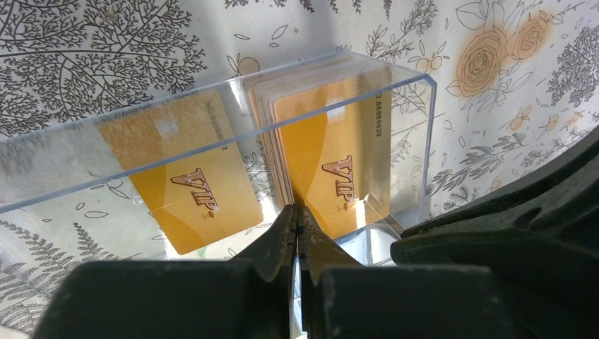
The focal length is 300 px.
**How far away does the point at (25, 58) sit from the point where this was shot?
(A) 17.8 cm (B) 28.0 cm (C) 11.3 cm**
(C) 11.3 cm

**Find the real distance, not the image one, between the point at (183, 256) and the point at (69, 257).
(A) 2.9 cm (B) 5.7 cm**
(B) 5.7 cm

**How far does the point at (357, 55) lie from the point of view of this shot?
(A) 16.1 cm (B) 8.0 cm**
(A) 16.1 cm

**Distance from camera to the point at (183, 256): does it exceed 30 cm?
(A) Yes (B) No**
(B) No

